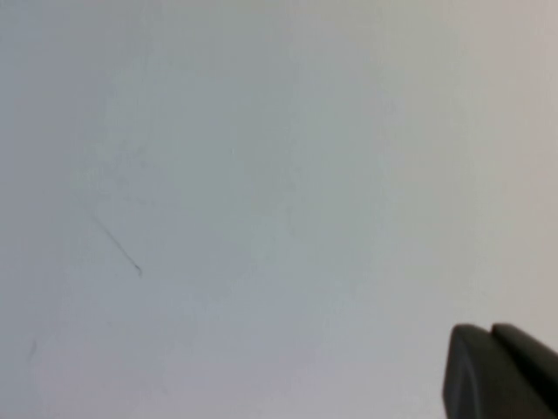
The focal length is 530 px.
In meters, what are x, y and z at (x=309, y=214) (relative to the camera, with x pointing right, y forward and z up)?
(0.029, 0.484, 0.006)

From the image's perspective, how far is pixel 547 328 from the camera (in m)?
0.500

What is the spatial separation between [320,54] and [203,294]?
0.240 meters

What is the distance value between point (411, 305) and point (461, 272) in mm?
56

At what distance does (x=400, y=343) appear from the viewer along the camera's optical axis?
1.629ft

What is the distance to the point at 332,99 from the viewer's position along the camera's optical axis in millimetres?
475

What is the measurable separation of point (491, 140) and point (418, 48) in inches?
4.16

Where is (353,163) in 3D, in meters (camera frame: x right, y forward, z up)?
(0.069, 0.481, 0.052)

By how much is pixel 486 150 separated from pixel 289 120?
180mm

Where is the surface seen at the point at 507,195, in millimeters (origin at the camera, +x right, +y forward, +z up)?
(211, 487, 24)

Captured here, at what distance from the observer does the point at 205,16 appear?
1.512 ft

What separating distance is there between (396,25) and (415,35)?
0.019 metres

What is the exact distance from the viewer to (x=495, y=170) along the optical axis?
19.08 inches

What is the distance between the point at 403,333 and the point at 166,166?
26.7 cm

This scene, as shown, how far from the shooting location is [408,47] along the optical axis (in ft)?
1.547

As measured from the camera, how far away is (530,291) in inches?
19.54

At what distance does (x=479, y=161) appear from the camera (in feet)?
1.587

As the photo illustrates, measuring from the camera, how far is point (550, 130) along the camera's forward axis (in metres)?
0.480
